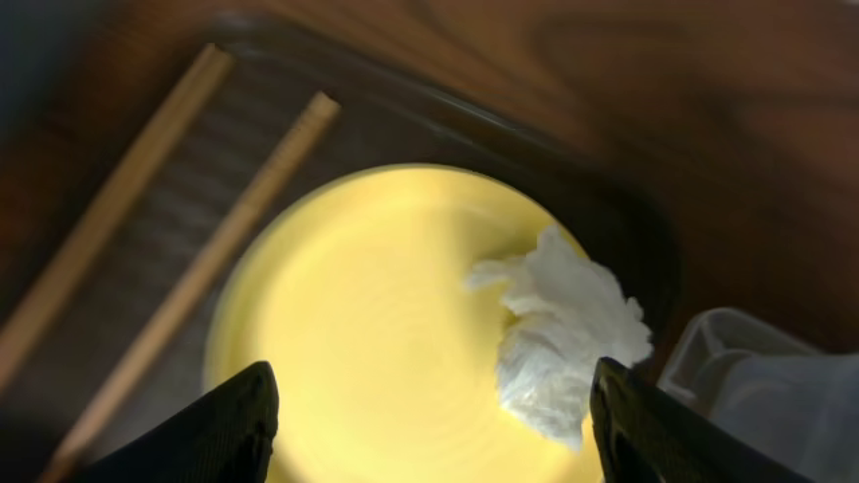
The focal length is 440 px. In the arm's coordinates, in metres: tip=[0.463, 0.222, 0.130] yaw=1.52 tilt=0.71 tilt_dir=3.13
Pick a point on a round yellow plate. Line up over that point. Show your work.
Round yellow plate: pixel (350, 307)
Where the gripper would land: (434, 378)
Error right in the picture ≈ -0.045 m
Error up in the picture ≈ 0.037 m
Picture right, in the arm's axes = (cos(yaw), sin(yaw)) = (cos(1.52), sin(1.52)) = (0.051, 0.999)
Picture up, in the arm's axes = (-sin(yaw), cos(yaw)) = (-0.999, 0.051)
Move = error right * picture right + error up * picture up = -0.045 * (0.051, 0.999) + 0.037 * (-0.999, 0.051) = (-0.039, -0.043) m
New position = tip + move = (0.463, 0.222) + (-0.039, -0.043) = (0.424, 0.179) m
Length of the move = sqrt((-0.039)^2 + (-0.043)^2) = 0.058 m
Lined up to begin with (within 0.02 m)? 0.058 >= 0.02, so no
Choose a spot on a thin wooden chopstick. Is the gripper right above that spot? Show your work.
Thin wooden chopstick: pixel (28, 324)
Where the gripper would land: (434, 378)
Error right in the picture ≈ -0.227 m
Error up in the picture ≈ 0.027 m
Picture right, in the arm's axes = (cos(yaw), sin(yaw)) = (cos(1.52), sin(1.52)) = (0.051, 0.999)
Picture up, in the arm's axes = (-sin(yaw), cos(yaw)) = (-0.999, 0.051)
Move = error right * picture right + error up * picture up = -0.227 * (0.051, 0.999) + 0.027 * (-0.999, 0.051) = (-0.039, -0.225) m
New position = tip + move = (0.463, 0.222) + (-0.039, -0.225) = (0.424, -0.003) m
Length of the move = sqrt((-0.039)^2 + (-0.225)^2) = 0.228 m
Lined up (within 0.02 m)? 0.228 >= 0.02, so no
